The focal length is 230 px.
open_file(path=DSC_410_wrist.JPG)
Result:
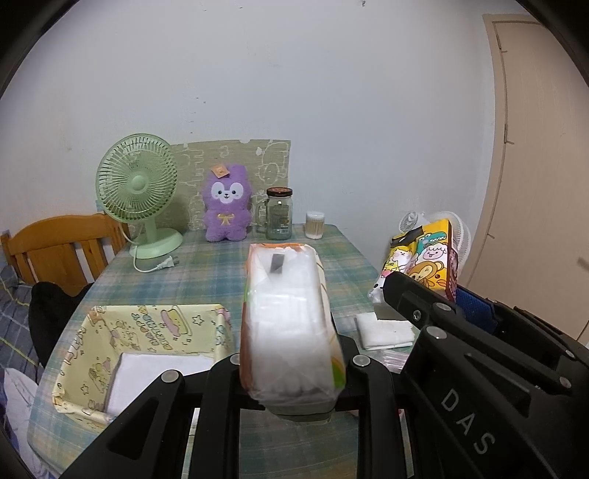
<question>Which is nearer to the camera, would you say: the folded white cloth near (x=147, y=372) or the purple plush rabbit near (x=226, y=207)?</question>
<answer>the folded white cloth</answer>
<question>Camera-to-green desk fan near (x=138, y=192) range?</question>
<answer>approximately 0.406 m</answer>
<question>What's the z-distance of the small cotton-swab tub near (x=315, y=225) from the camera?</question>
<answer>approximately 0.659 m</answer>
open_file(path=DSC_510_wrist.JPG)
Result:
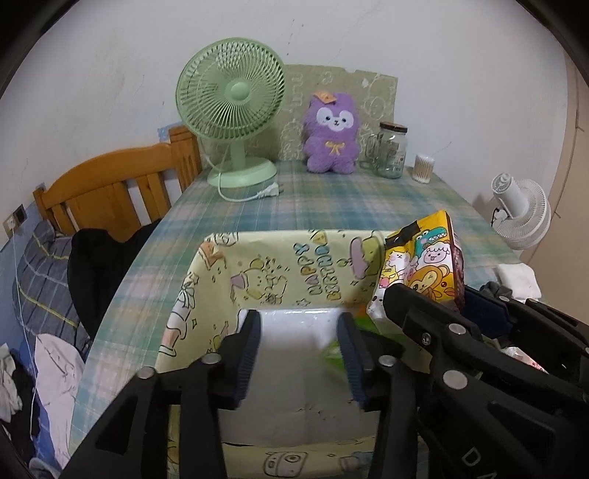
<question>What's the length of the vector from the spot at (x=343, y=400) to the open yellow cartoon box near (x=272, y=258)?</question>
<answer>approximately 0.133 m</answer>
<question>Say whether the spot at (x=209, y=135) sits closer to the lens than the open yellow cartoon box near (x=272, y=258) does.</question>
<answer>no</answer>
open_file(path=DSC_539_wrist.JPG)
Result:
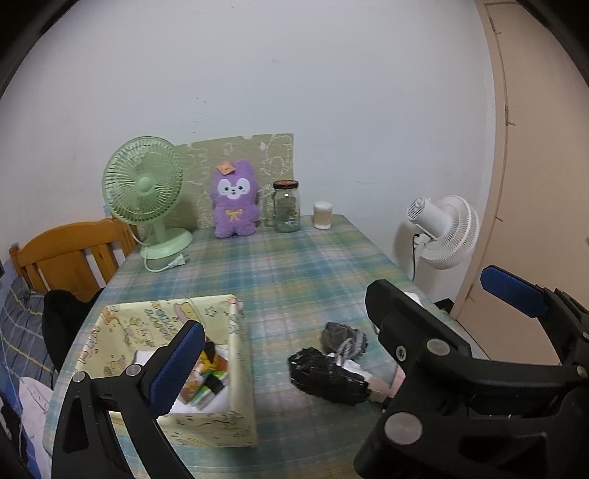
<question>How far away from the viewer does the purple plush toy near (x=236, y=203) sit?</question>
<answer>approximately 0.603 m</answer>
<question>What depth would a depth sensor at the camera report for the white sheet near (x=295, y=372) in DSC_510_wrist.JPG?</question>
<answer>approximately 0.179 m</answer>
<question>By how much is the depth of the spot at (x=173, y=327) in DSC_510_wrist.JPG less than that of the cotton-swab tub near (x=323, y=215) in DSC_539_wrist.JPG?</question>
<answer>0.547 m</answer>
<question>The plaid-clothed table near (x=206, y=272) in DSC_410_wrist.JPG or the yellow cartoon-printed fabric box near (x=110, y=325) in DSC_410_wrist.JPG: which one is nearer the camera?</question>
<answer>the yellow cartoon-printed fabric box</answer>
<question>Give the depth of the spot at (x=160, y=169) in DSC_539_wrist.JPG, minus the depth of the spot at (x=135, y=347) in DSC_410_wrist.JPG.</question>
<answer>0.188 m</answer>
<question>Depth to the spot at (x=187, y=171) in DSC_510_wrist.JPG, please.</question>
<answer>approximately 0.566 m</answer>
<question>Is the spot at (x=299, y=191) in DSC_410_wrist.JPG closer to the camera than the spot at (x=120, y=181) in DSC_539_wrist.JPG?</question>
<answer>no</answer>
